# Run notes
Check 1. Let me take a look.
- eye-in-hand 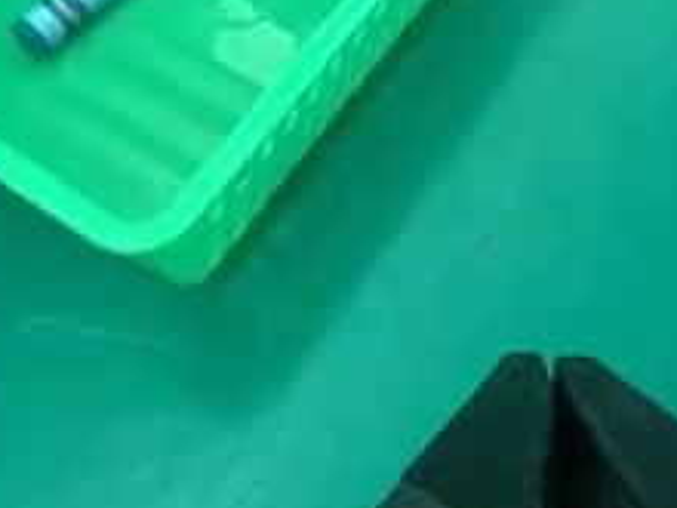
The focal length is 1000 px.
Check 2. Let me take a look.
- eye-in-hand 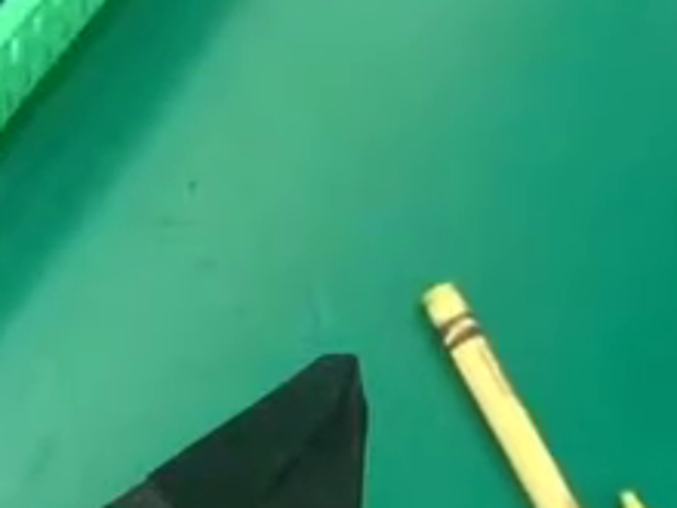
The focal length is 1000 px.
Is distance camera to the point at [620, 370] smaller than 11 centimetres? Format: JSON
{"value": false}

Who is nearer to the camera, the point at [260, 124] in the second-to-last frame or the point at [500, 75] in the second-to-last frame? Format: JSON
{"value": "point at [260, 124] in the second-to-last frame"}

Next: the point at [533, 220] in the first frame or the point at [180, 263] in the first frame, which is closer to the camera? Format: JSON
{"value": "point at [180, 263] in the first frame"}

